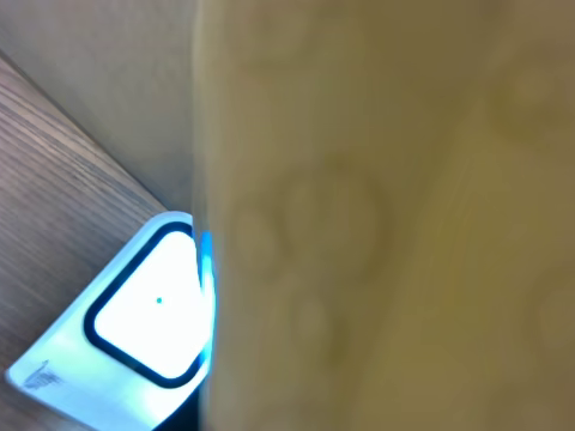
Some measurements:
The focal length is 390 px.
Q: Does the surface at x=167, y=319 appear deeper in the image than the surface at x=32, y=68?
A: no
Q: Does the surface at x=74, y=177 appear deeper in the image than the surface at x=16, y=375?
A: yes
Q: What's the distance between the surface at x=103, y=291 and the surface at x=167, y=319?
A: Approximately 3.8 centimetres.
Q: Depth to the surface at x=155, y=353, please.
A: About 23.0 centimetres.
Q: Guess how far the surface at x=103, y=291 is from the lens.
A: I'd say 22.3 centimetres.
Q: What's the depth to the surface at x=193, y=254?
A: 24.9 centimetres.
